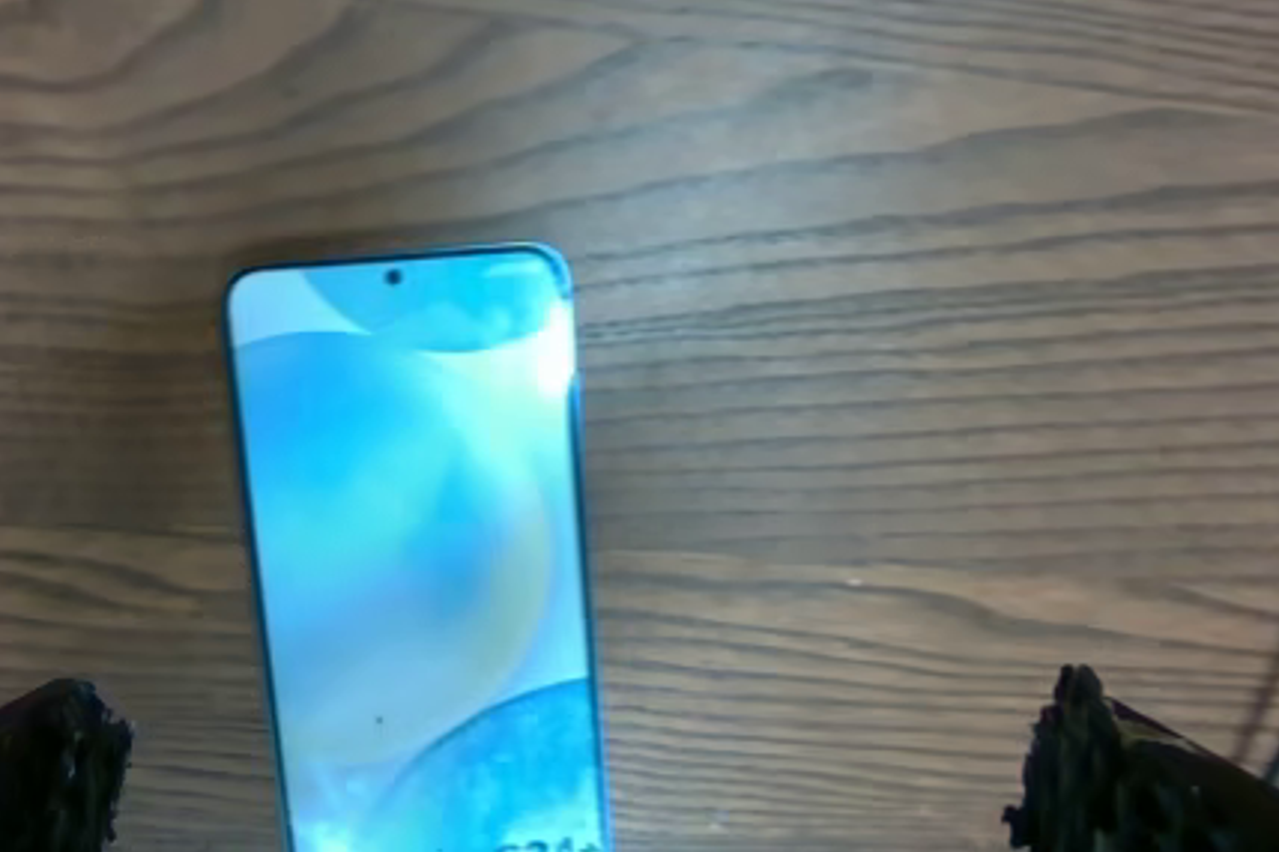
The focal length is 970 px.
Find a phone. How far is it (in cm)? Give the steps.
Location: (395, 351)
Edge pixels: (257, 600), (588, 575)
Span in pixels = sqrt((588 - 257)^2 + (600 - 575)^2) = 332 px
Real span: about 7.5 cm
Distance from the camera = focal length * real span / span in pixels = 970 * 7.5 / 332 = 21.9 cm
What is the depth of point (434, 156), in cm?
22.1
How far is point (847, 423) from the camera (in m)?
0.238
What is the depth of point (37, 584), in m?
0.221
